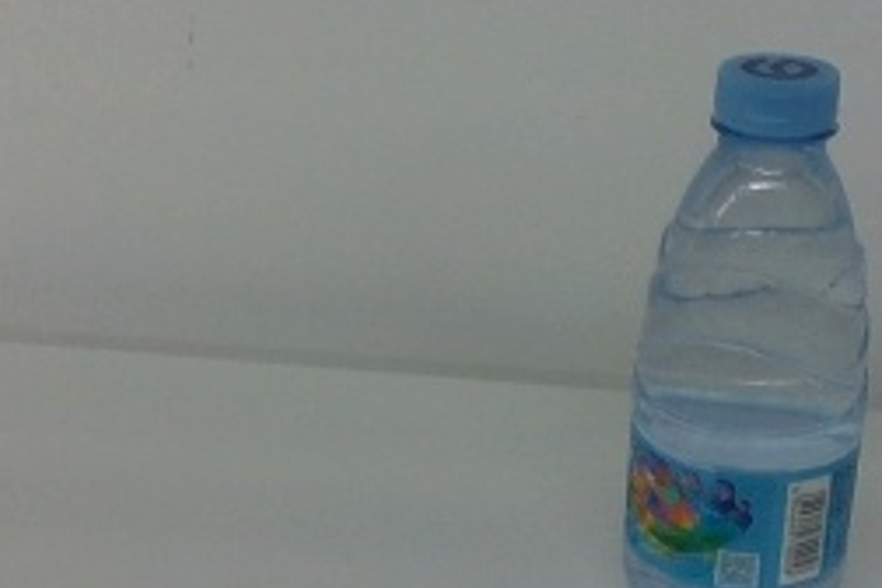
The width of the blue cap is 1.3 inches.
The distance from the camera to the bottle comes out to 17.4 inches.
